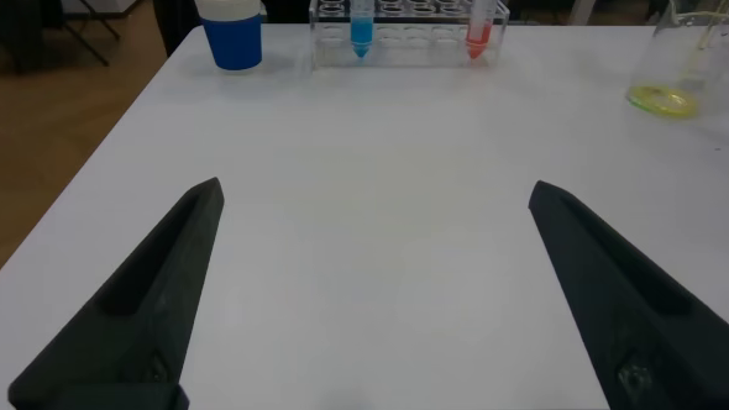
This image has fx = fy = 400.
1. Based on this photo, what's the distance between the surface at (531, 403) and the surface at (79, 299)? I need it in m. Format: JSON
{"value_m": 0.287}
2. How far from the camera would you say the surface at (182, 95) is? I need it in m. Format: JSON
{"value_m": 0.452}
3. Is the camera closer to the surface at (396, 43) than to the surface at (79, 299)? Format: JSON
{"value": false}
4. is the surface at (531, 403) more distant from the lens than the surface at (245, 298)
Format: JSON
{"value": false}
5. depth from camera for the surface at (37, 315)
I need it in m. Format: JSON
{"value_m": 0.243}
